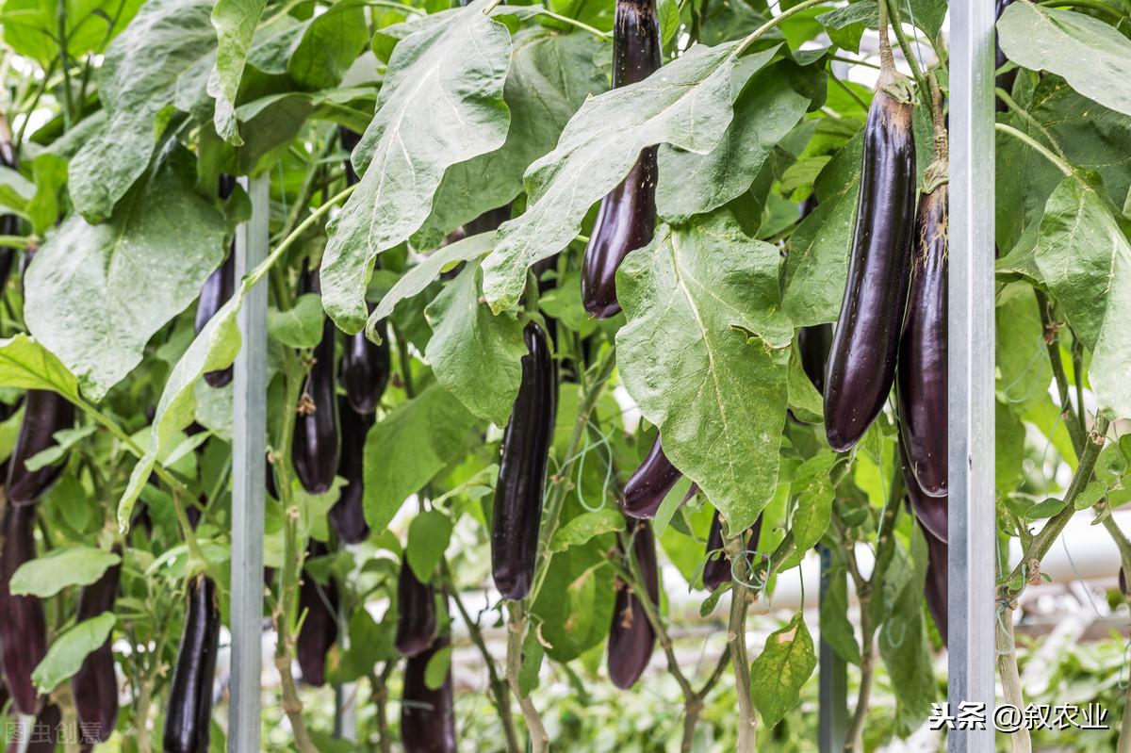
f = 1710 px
(1) Looking at the picture, what's the actual width of the large green leaf at (x=709, y=356)? Report lengths in cm. Format: JSON
Solution: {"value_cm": 11.0}
(2) how long is the large green leaf at (x=709, y=356) actually, not in the image
Report lengths in cm. Format: JSON
Solution: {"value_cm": 19.8}
(3) Next: overall length of the long purple eggplant at (x=872, y=273). Report lengths in cm. Format: JSON
Solution: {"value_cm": 24.1}
(4) I need the actual distance from the large green leaf at (x=709, y=356) to the long purple eggplant at (x=872, y=273), not the on-screen one. Report lengths in cm. Format: JSON
Solution: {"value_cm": 11.7}
